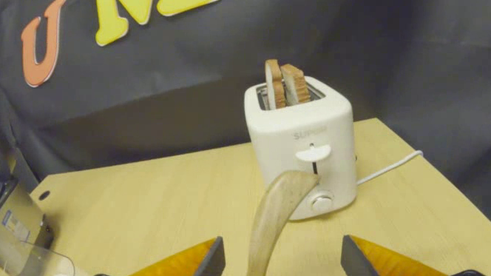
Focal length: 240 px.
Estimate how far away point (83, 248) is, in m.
0.29
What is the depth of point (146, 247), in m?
0.30
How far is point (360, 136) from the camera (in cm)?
47.7
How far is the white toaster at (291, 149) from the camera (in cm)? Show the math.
True size ≈ 11.4 cm
Endpoints: (256, 155), (354, 141)
Size in the image = √((354 - 256)² + (155 - 141)²) = 99 px
Depth = focal length · true size / size in the image = 240 · 11.4 / 99 = 27.6 cm
